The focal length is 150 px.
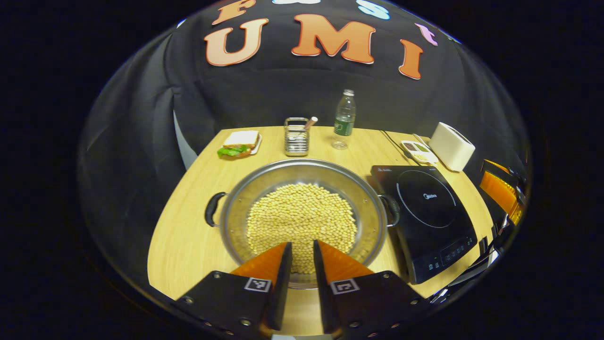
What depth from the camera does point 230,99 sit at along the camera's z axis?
534 mm

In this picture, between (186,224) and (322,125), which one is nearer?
(186,224)

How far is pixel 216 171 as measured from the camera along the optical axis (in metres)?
0.40

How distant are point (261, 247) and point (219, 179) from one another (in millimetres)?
253

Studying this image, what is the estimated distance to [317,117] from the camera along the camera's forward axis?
63.1 cm

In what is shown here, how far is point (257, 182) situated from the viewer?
0.30 meters

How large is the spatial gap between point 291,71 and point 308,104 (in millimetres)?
180

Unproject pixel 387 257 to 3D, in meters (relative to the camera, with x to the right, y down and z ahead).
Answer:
(0.164, 0.186, 0.205)

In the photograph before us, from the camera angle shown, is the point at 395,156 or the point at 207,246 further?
the point at 395,156

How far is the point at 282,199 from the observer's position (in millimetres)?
305

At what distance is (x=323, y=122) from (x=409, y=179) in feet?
1.54

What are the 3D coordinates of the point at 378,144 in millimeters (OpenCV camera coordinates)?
(314, -126, 547)

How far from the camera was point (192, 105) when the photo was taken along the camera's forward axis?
0.50 m

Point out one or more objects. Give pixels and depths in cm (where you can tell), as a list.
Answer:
- wire holder [296,138]
- white toaster [450,146]
- induction cooktop [426,213]
- divided dish [415,149]: 49.4 cm
- desk [188,236]: 22.1 cm
- sandwich [240,142]: 44.0 cm

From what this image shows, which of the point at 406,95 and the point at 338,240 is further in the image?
the point at 406,95

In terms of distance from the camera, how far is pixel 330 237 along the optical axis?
0.24 m

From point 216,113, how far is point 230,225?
0.63 m

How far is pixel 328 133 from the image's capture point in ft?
1.98
